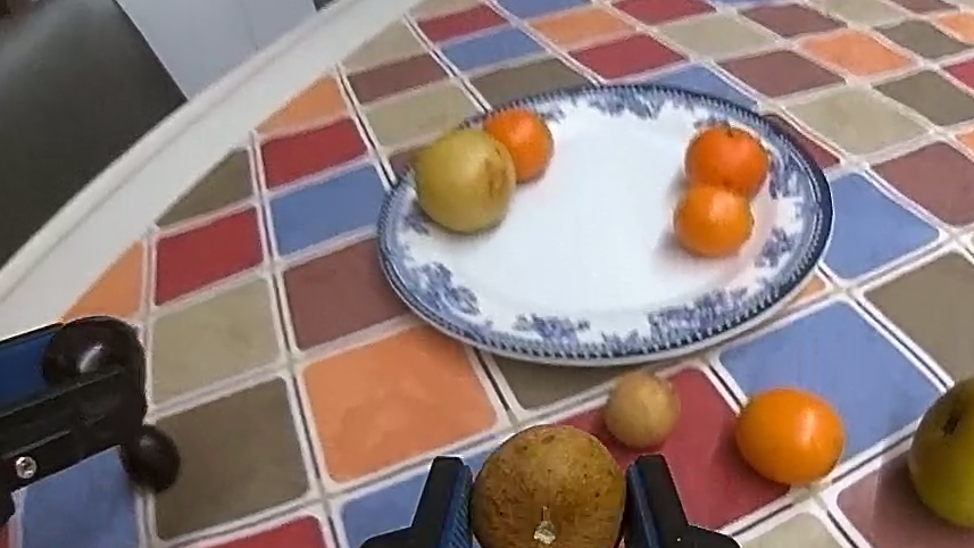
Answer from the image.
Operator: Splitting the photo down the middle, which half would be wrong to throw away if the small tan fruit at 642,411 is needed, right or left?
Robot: right
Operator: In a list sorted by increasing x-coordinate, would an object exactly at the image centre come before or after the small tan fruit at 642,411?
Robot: before
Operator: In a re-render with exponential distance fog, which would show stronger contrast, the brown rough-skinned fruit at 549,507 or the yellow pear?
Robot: the brown rough-skinned fruit
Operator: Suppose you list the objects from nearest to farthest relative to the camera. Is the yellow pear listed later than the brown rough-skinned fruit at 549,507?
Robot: yes
